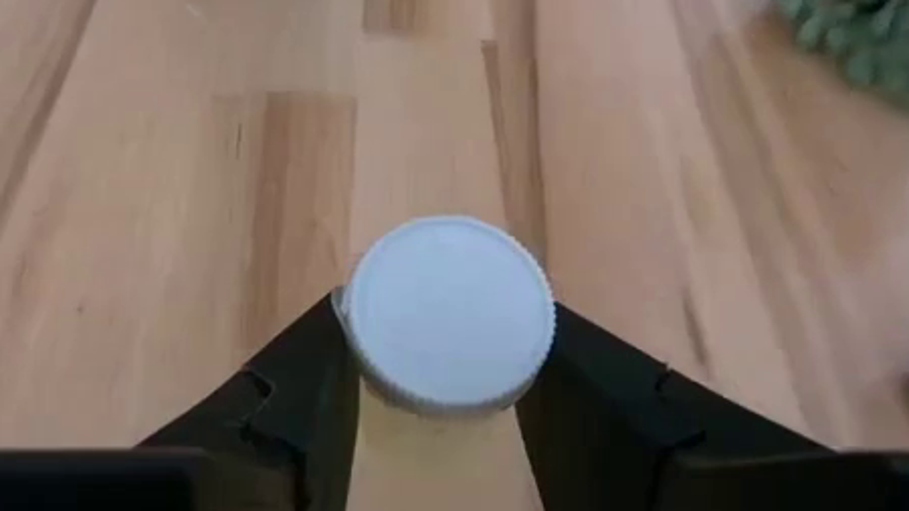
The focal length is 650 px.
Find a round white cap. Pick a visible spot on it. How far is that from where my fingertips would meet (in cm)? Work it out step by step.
Where the fingertips would meet: pixel (446, 312), depth ≈ 10.9 cm
Round white cap: pixel (449, 299), depth ≈ 8.4 cm
Forward = object depth − fingertip depth = 8.4 − 10.9 = -2.5 cm
Right of the fingertips ≈ -0.2 cm
Down from the fingertips ≈ -0.6 cm
Total distance = √(forward² + right² + down²) = √((-2.5)² + (-0.2)² + (-0.6)²) = 2.6 cm
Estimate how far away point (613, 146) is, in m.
0.201
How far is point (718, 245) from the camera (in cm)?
18.3
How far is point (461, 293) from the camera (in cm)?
8.4
